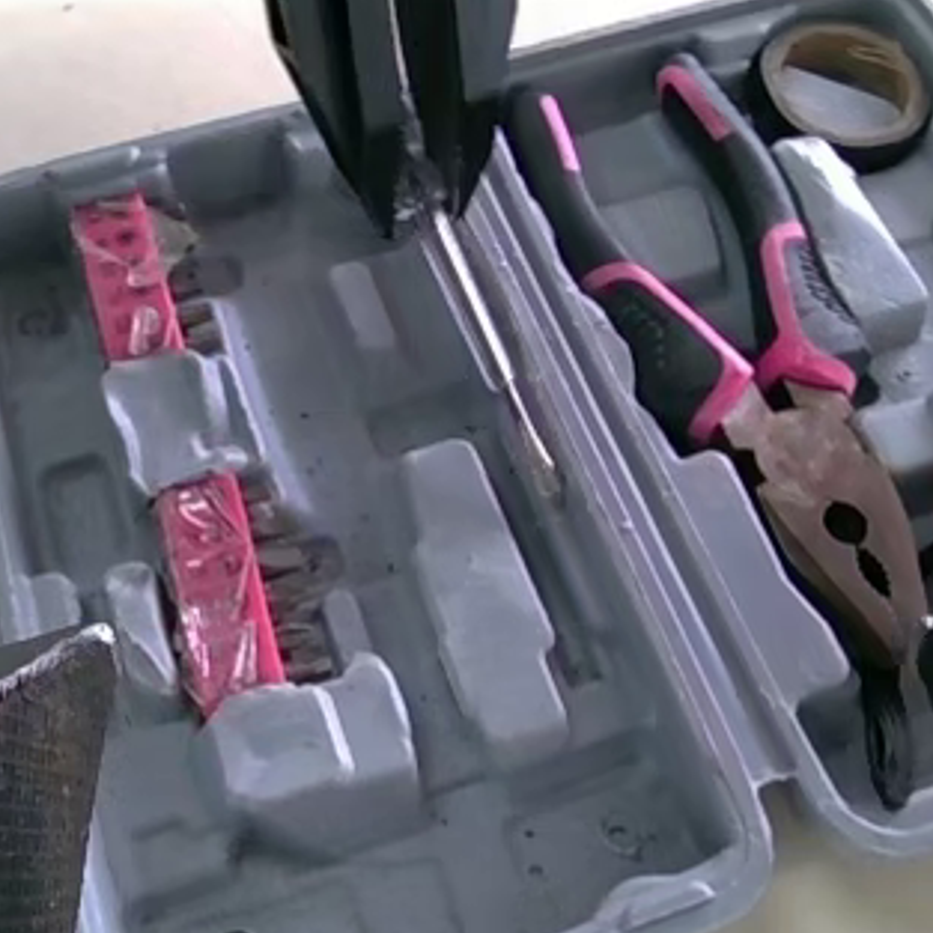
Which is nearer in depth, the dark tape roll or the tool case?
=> tool case
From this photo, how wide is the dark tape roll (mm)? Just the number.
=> 42
